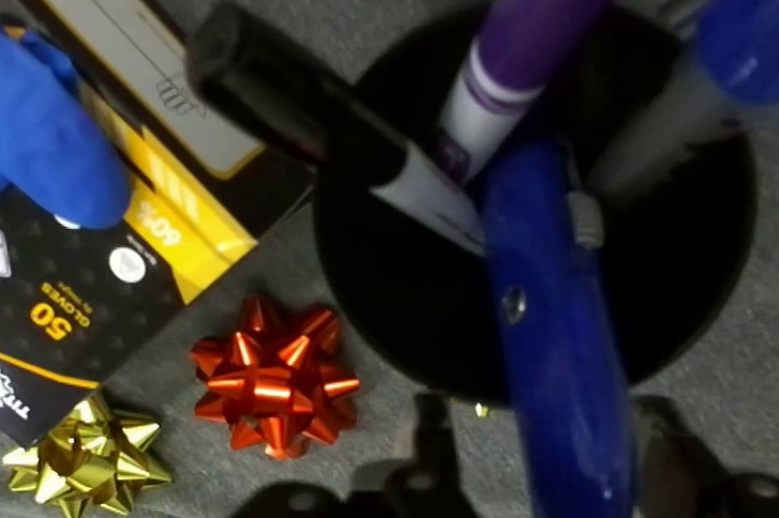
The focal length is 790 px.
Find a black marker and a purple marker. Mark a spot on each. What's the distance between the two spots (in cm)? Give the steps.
Black marker: at (265, 82), depth ≈ 10.9 cm
Purple marker: at (547, 8), depth ≈ 10.6 cm
Gap across the image ≈ 3.9 cm
Depth gap = 10.9 - 10.6 = 0.3 cm
Distance = sqrt(gap across the image^2 + depth gap^2) = sqrt(3.9^2 + 0.3^2) = 3.9 cm
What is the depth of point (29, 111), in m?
0.19
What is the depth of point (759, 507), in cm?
11.9
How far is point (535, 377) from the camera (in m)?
0.14
